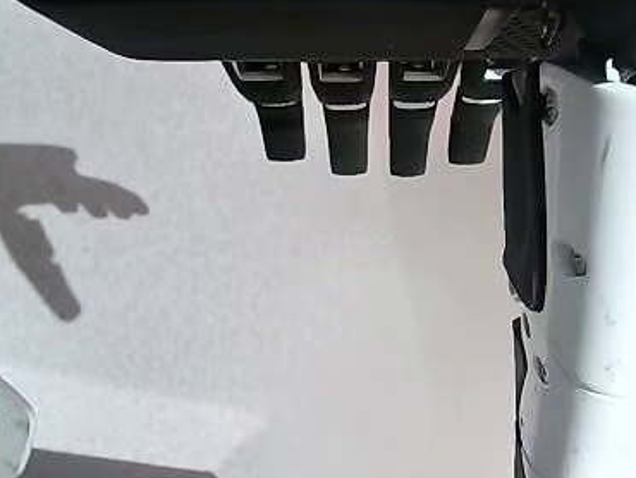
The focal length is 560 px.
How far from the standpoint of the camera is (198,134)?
659 mm

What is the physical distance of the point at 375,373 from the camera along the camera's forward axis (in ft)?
2.712

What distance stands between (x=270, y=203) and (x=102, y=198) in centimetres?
20.2

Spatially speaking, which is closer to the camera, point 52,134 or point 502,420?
point 52,134

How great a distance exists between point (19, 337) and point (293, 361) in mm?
311

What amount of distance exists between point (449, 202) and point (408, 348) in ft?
0.870

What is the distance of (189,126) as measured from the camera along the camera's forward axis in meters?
0.653

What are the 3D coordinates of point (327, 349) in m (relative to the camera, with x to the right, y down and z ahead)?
(0.014, 0.149, 0.770)

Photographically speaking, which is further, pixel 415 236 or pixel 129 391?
pixel 415 236

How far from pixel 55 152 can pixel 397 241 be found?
0.492m

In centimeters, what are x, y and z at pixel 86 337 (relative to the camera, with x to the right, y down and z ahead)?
(-22.0, 9.4, 57.7)

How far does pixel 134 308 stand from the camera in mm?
608

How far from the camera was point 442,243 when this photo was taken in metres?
0.942

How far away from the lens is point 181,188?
0.645 metres

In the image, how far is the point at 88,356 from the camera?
0.578m

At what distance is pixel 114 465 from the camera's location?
0.576 m

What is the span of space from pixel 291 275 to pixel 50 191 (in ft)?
0.968

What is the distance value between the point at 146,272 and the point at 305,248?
212 mm

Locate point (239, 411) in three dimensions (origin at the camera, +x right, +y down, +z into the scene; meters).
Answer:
(-0.089, 0.201, 0.681)

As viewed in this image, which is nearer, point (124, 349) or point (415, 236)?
point (124, 349)

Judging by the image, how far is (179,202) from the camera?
64.2cm
